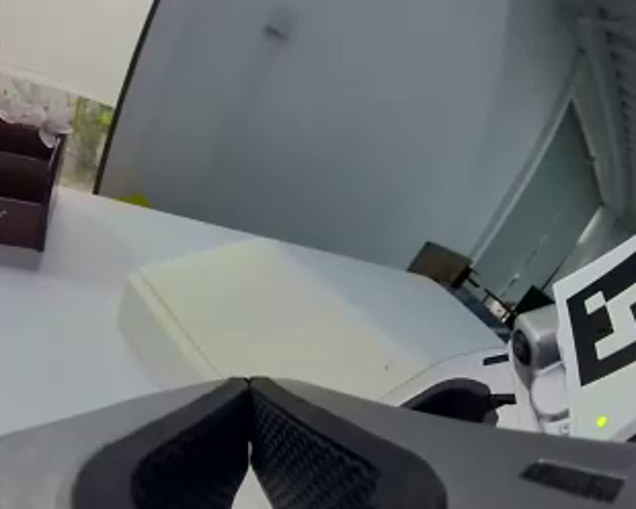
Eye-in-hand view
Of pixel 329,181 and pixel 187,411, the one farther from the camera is pixel 329,181.
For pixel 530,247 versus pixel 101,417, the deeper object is pixel 530,247.
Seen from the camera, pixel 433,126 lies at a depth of 1.371 meters.
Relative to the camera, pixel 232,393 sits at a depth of 0.095 meters.
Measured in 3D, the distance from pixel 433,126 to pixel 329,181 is 0.583 meters.
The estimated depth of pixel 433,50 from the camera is 1.146 meters.
